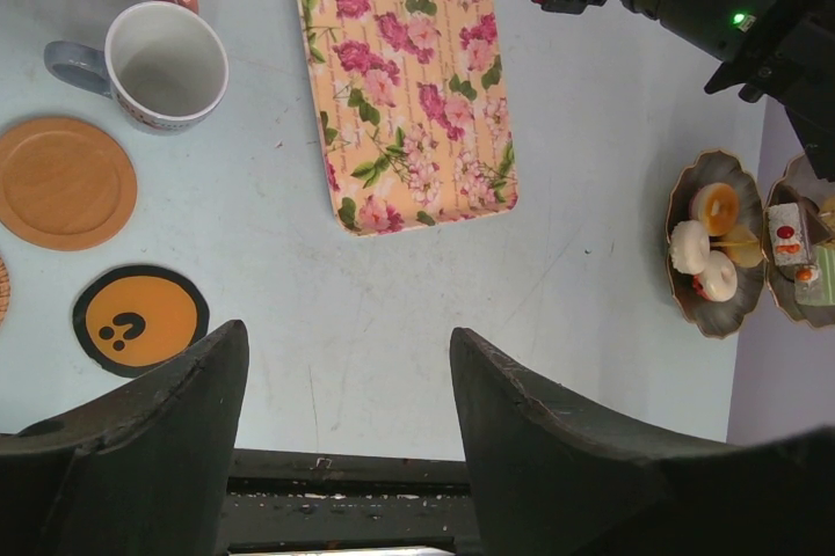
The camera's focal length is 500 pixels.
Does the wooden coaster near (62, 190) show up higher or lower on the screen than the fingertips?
Higher
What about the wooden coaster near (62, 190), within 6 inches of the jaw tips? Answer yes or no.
No
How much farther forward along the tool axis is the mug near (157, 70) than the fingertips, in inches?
9.8 inches
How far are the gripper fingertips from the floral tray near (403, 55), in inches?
15.2 inches
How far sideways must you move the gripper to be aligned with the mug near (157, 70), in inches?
5.2 inches left
